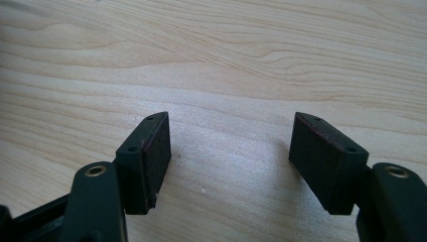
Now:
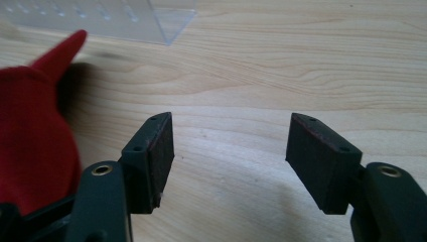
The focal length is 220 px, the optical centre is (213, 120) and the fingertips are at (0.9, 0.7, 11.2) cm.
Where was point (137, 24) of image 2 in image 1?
out of view
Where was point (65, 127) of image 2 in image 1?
out of view
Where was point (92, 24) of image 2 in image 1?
out of view
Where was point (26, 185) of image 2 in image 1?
out of view
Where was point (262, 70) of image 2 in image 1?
[217, 44]
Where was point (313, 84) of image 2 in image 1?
[276, 67]
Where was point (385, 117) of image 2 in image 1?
[350, 111]
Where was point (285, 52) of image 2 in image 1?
[245, 26]
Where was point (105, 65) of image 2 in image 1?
[2, 17]
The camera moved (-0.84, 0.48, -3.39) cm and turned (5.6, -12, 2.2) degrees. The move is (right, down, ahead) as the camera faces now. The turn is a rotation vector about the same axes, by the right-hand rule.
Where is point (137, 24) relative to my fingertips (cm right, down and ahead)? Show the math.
In image 1: out of view, so can't triangulate
Depth by eye ≈ 22.0 cm
Right of the camera = (x - centre x) × depth / focal length = (137 - 213) × 22.0 / 220 = -7.6 cm
Down from the camera = (y - centre y) × depth / focal length = (24 - 120) × 22.0 / 220 = -9.6 cm
From the fingertips = (right, down, depth) - fingertips = (-7.6, -9.6, 22.0) - (0.9, 0.7, 11.2) = (-8.5, -10.3, 10.8) cm
Between the fingers? no
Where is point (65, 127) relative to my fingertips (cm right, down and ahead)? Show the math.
In image 1: out of view, so can't triangulate
Depth by eye ≈ 15.3 cm
Right of the camera = (x - centre x) × depth / focal length = (65 - 213) × 15.3 / 220 = -10.3 cm
Down from the camera = (y - centre y) × depth / focal length = (127 - 120) × 15.3 / 220 = 0.5 cm
From the fingertips = (right, down, depth) - fingertips = (-10.3, 0.5, 15.3) - (0.9, 0.7, 11.2) = (-11.2, -0.2, 4.1) cm
Between the fingers? no
